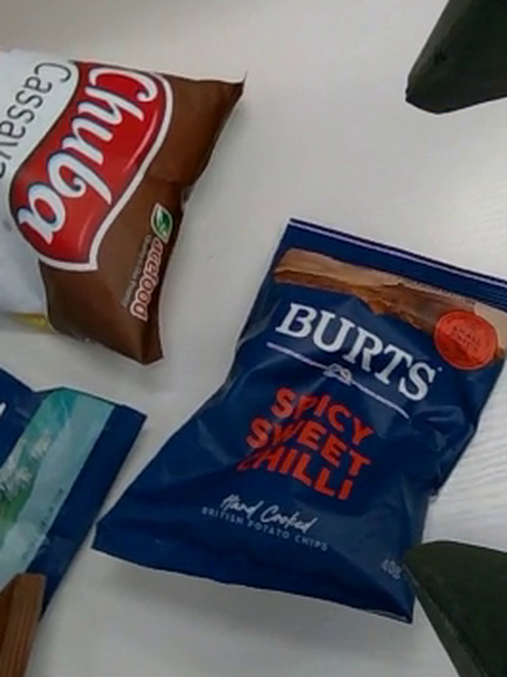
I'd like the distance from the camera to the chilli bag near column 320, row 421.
around 32.1 centimetres

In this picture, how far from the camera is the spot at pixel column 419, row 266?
around 36.3 centimetres

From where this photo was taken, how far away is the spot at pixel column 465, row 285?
around 35.3 centimetres

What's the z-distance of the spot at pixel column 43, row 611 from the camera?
around 34.7 centimetres

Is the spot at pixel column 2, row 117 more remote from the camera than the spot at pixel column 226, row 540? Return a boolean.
true

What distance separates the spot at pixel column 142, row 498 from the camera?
around 32.0 centimetres

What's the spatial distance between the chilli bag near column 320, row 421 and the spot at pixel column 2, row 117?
around 21.7 centimetres

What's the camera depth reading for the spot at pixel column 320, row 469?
around 30.6 centimetres

